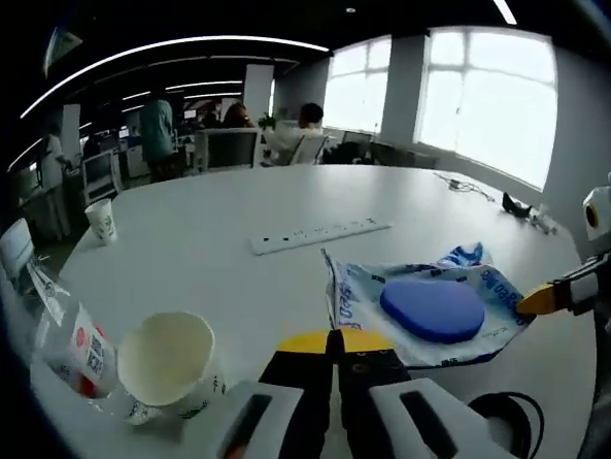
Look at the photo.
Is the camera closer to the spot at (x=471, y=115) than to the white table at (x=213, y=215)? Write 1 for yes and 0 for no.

0

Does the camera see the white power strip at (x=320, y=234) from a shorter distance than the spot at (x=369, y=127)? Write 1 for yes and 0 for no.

1

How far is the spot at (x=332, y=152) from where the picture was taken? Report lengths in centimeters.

258cm

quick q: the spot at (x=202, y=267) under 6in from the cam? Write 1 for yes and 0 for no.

0

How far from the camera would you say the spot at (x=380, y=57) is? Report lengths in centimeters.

250cm

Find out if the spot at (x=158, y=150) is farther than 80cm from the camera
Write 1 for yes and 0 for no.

1

